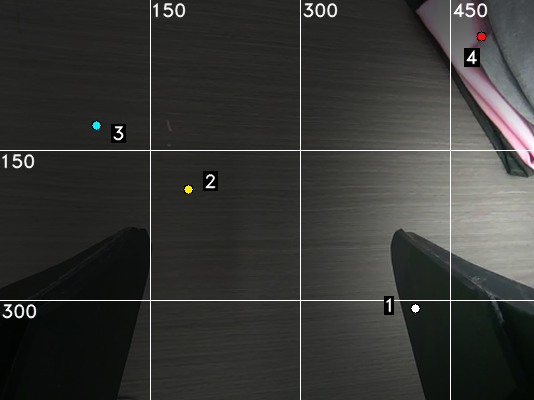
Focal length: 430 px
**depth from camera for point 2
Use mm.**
About 373 mm

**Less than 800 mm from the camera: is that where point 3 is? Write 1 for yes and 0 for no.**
1

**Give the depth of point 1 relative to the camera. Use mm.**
About 125 mm

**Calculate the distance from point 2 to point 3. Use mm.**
About 95 mm

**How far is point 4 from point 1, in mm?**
About 404 mm

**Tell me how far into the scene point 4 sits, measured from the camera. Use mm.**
About 426 mm

